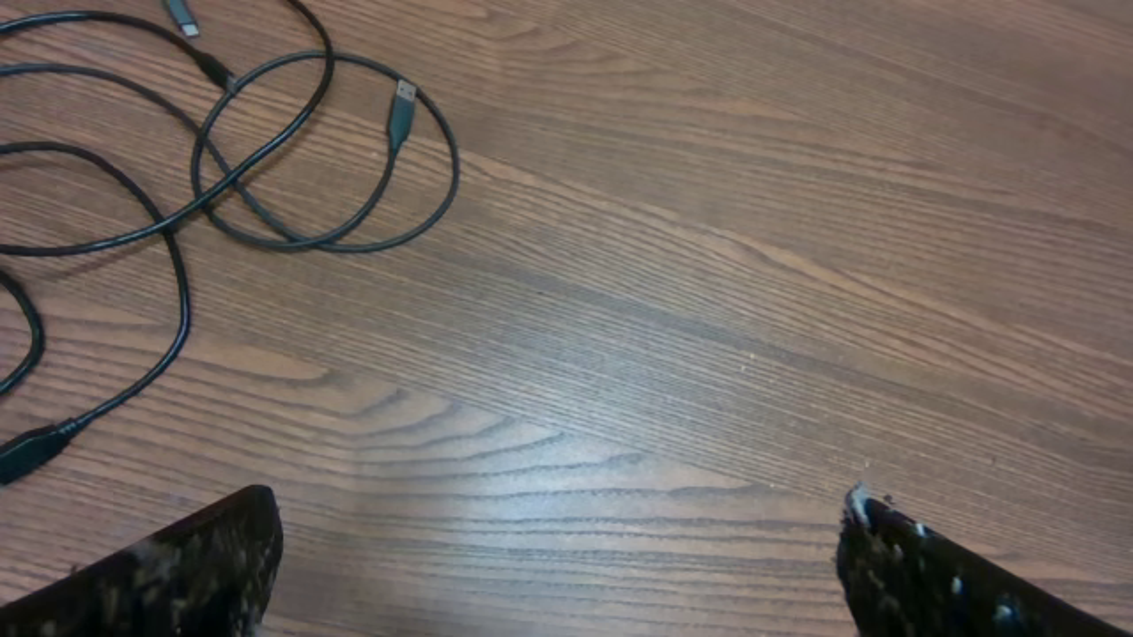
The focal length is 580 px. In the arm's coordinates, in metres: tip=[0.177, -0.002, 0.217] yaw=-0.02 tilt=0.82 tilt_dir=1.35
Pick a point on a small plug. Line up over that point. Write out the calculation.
Small plug: pixel (402, 107)
Spot straight below the gripper: (474, 524)
Error right in the picture ≈ -0.064 m
Error up in the picture ≈ 0.254 m
Picture right, in the arm's axes = (cos(yaw), sin(yaw)) = (cos(-0.02), sin(-0.02)) = (1.000, -0.020)
Picture up, in the arm's axes = (-sin(yaw), cos(yaw)) = (0.020, 1.000)
Move = error right * picture right + error up * picture up = -0.064 * (1.000, -0.020) + 0.254 * (0.020, 1.000) = (-0.059, 0.255) m
New position = tip + move = (0.177, -0.002) + (-0.059, 0.255) = (0.118, 0.253) m
Length of the move = sqrt((-0.059)^2 + 0.255^2) = 0.262 m
Lined up to begin with (within 0.02 m)? 0.262 >= 0.02, so no
